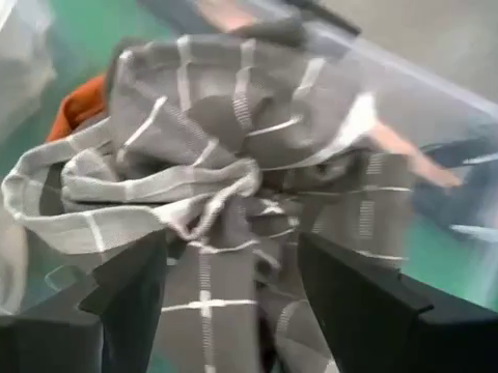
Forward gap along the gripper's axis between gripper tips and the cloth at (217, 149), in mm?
Roughly 59 mm ahead of the tips.
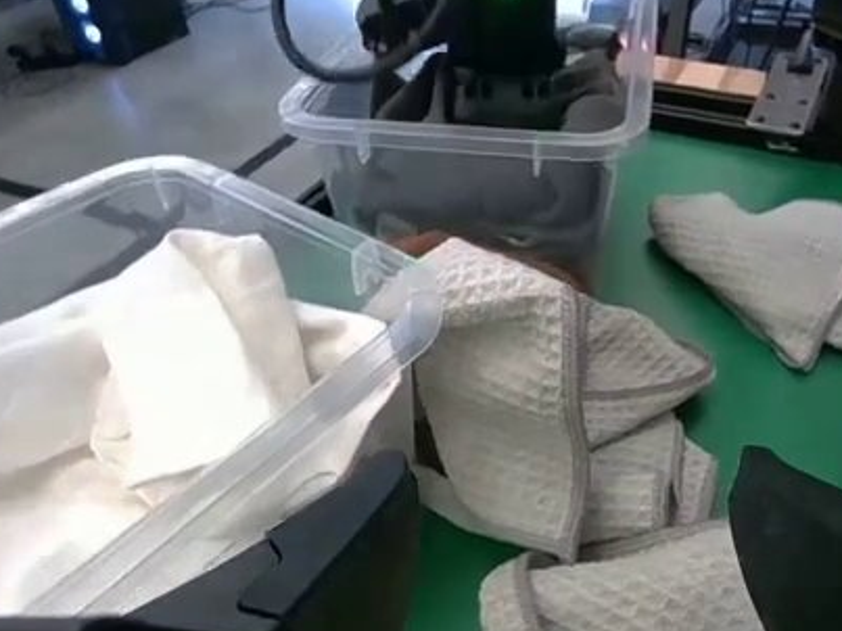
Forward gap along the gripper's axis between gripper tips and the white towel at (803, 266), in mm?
Roughly 334 mm ahead of the tips.
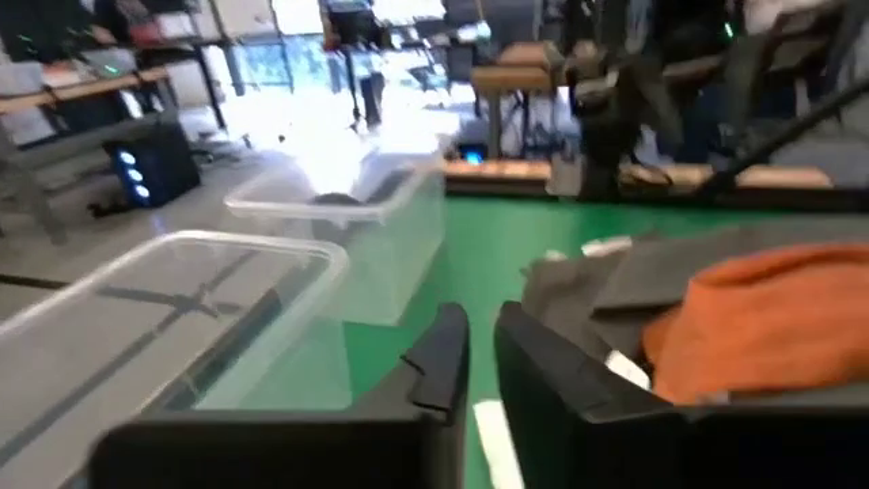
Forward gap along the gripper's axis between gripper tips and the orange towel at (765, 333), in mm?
Roughly 137 mm ahead of the tips.
